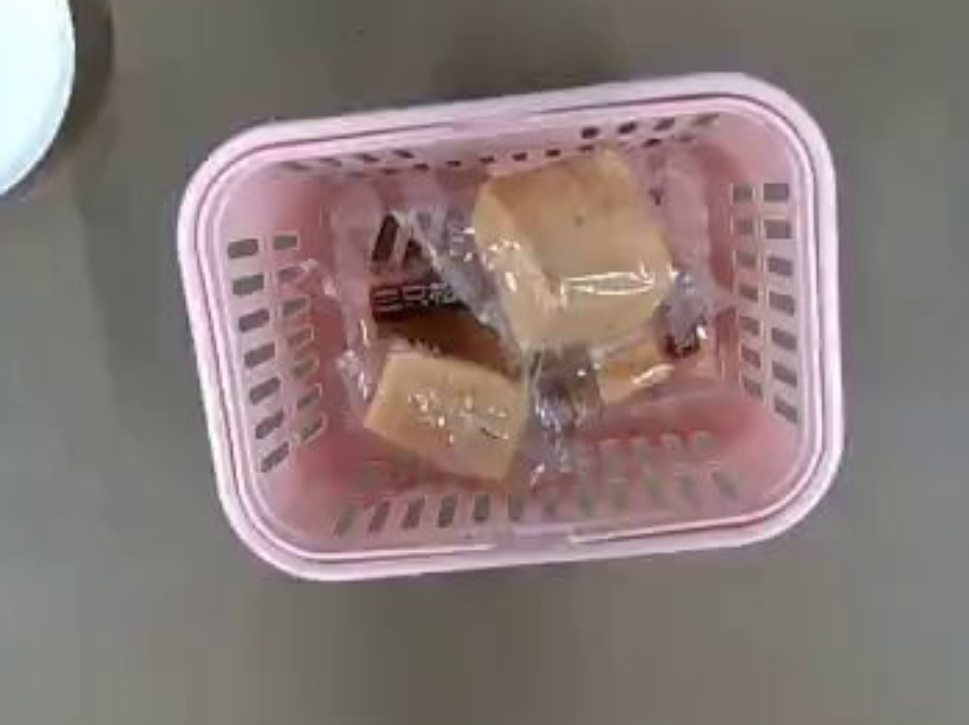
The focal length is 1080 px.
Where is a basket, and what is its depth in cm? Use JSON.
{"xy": [515, 518], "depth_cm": 51.1}
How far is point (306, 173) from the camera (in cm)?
52.7
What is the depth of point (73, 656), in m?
0.672
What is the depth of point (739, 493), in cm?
49.7
